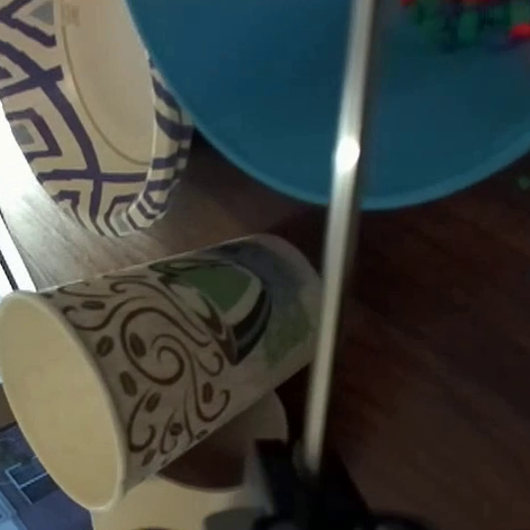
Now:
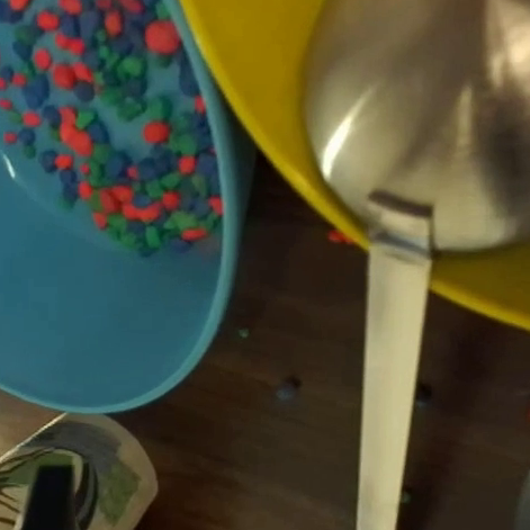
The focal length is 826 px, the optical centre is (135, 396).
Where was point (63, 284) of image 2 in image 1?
[329, 63]
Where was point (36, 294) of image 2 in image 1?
[294, 65]
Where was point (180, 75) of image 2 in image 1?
out of view
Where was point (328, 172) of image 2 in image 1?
out of view
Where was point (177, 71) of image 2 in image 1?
out of view
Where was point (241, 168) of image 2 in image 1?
out of view
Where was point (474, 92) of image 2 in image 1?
out of view
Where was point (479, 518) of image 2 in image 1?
out of view
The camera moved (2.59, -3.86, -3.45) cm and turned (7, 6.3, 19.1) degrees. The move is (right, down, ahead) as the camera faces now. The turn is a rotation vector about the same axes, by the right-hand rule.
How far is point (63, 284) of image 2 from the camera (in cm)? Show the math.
Same point in image 1: (329, 63)
Lens distortion: small
With the camera's turn undone = (329, 63) rotated by (-7, -6.3, -19.1) degrees = (134, 150)
Disparity in y = 150 - 284 = -134 px
Pixels from centre = 150 - 396 = -246 px
Depth = (focal length * move down - pixels from centre * move ahead) / disparity = (826 * (-3.86) - (-246) * (-3.45)) / (-134) = (-3188.36 - 848.7) / (-134) = -4037.06 / (-134) = 30.1 cm
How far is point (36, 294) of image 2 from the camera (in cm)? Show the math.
Same point in image 1: (294, 65)
Lens distortion: small
With the camera's turn undone = (294, 65) rotated by (-7, -6.3, -19.1) degrees = (104, 161)
Disparity in y = 161 - 294 = -133 px
Pixels from centre = 161 - 396 = -235 px
Depth = (focal length * move down - pixels from centre * move ahead) / disparity = (826 * (-3.86) - (-235) * (-3.45)) / (-133) = (-3188.36 - 810.75) / (-133) = -3999.11 / (-133) = 30.1 cm
